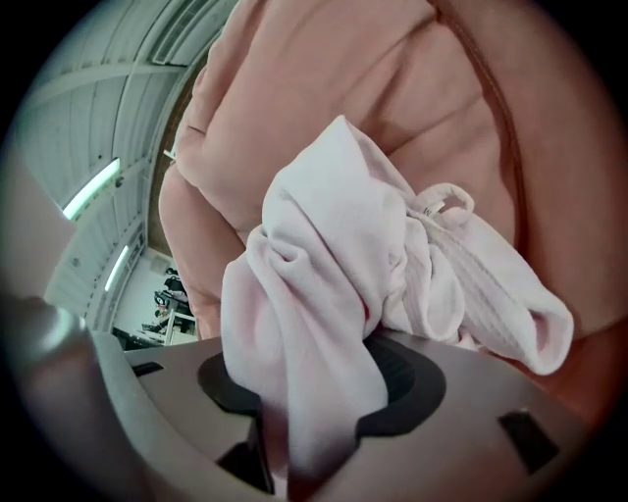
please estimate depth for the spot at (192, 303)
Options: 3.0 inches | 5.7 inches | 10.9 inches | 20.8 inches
10.9 inches
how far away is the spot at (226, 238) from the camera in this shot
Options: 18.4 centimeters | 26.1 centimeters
26.1 centimeters
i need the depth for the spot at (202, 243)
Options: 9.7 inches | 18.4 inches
9.7 inches
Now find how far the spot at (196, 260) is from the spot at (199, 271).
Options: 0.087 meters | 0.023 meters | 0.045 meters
0.023 meters
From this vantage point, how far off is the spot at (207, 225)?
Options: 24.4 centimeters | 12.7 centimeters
24.4 centimeters
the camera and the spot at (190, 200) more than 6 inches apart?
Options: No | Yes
Yes
